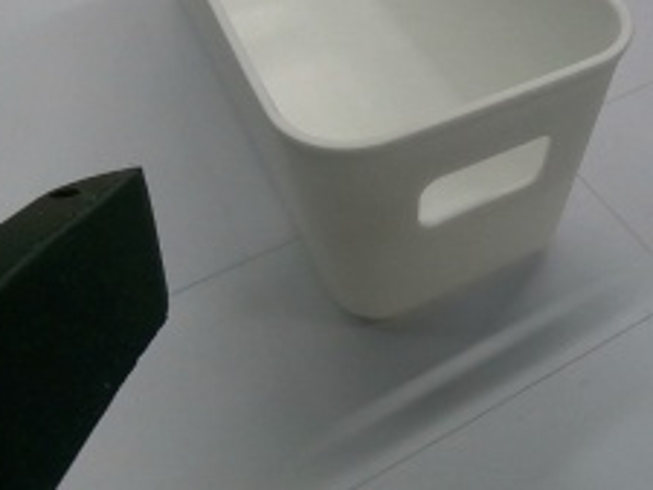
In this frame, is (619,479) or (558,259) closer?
(619,479)

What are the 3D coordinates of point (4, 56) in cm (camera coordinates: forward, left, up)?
(33.5, 15.4, 9.2)

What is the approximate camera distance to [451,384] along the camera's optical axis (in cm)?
20.1

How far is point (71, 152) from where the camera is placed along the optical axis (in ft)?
0.948

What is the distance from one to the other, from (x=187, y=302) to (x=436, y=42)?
155 millimetres

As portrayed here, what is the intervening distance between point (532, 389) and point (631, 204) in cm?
9.0

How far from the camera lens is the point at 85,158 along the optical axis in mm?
286

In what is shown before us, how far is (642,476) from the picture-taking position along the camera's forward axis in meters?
0.174

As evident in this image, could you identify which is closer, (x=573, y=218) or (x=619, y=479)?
(x=619, y=479)

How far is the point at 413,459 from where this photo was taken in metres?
0.189

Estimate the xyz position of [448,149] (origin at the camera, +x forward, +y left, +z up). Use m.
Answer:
(0.147, -0.029, 0.023)

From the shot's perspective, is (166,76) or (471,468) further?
(166,76)

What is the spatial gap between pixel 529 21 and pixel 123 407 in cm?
18.1

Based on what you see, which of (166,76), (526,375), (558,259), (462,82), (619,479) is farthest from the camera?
(166,76)

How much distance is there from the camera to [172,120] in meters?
0.294

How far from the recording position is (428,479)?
18.5 cm

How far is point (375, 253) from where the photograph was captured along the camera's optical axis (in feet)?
0.580

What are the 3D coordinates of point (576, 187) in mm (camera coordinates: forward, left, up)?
(240, -100, 23)

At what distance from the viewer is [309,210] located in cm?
17.0

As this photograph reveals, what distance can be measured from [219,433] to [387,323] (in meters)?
0.064

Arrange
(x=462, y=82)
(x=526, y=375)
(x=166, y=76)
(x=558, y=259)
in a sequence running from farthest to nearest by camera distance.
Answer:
(x=166, y=76) → (x=462, y=82) → (x=558, y=259) → (x=526, y=375)

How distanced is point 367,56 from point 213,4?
5.30 inches

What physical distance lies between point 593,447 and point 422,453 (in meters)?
0.052
